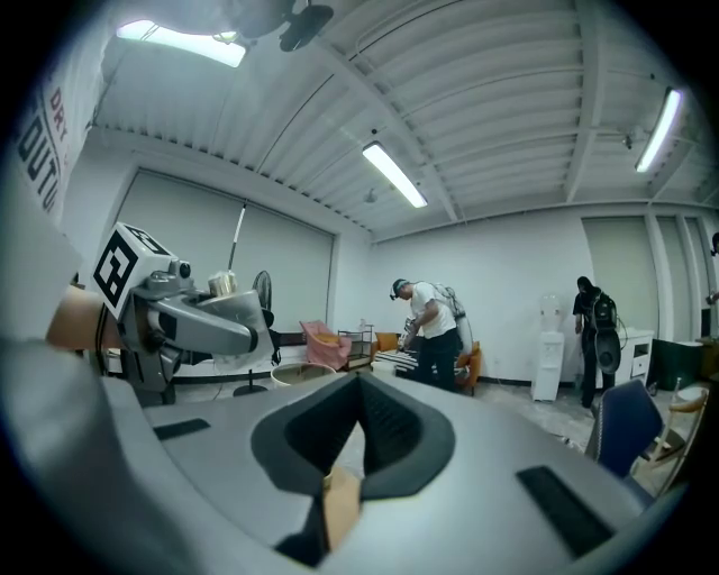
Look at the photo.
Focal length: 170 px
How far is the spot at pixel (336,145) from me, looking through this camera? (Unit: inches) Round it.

64

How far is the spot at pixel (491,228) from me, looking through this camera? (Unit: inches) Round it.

96

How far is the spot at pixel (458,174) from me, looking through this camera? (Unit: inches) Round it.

75

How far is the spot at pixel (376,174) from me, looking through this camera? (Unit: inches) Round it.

83

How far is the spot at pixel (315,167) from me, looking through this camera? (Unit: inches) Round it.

79

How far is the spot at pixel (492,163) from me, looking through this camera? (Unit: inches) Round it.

62

